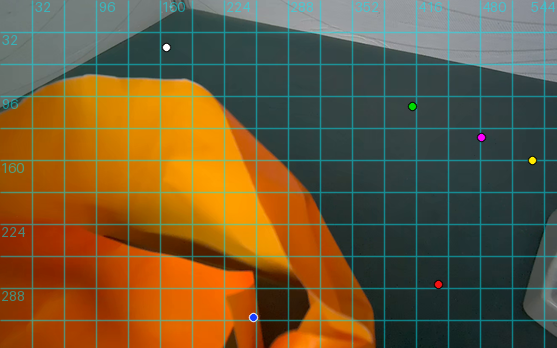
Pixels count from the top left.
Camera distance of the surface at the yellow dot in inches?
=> Seen from the camera, the surface at the yellow dot lies at a depth of 12.5 inches.
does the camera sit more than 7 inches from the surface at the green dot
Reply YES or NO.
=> YES
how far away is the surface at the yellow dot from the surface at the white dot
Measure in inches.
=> The Euclidean distance from the surface at the white dot to the surface at the yellow dot measures 25.1 inches.
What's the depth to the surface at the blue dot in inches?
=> The depth of the surface at the blue dot is 3.4 inches.
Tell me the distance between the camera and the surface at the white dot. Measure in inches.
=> In this image, the depth of the surface at the white dot is roughly 23.5 inches.
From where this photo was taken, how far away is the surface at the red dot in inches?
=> The surface at the red dot sits 9.6 inches from the camera.
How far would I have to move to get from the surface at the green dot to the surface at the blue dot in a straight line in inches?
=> As the crow flies, the surface at the green dot to the surface at the blue dot is 15.1 inches.
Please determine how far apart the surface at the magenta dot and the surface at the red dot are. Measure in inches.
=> The surface at the magenta dot and the surface at the red dot are 7.7 inches apart.
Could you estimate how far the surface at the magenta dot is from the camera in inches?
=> The distance between the lens and the surface at the magenta dot is 13.6 inches.
